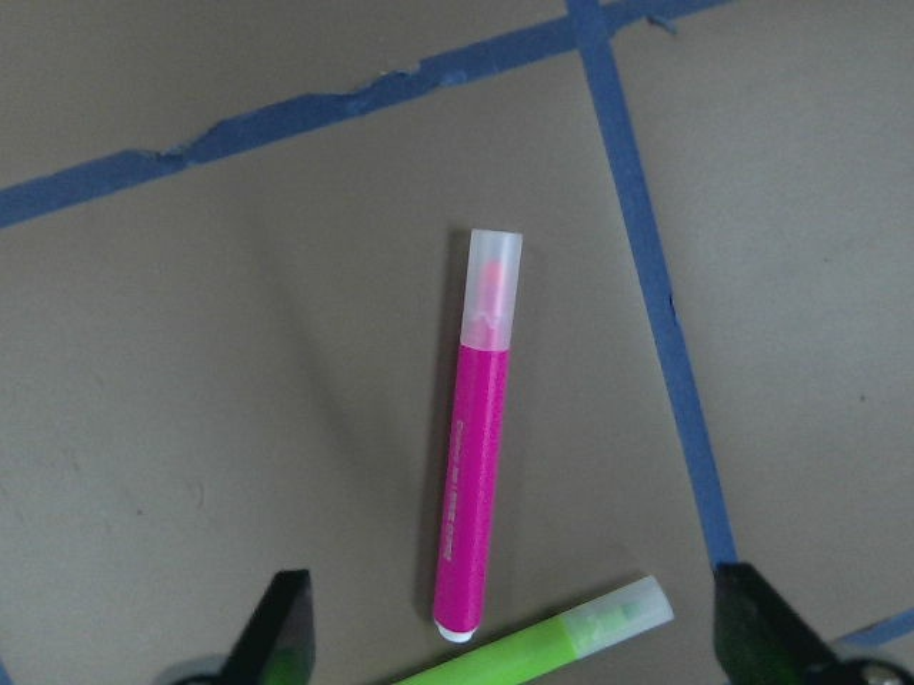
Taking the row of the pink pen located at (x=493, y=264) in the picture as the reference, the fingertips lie below it.
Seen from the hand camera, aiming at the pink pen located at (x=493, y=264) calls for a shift up.
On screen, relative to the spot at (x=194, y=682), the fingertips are higher.
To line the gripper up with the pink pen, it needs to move 2 millimetres to the left.
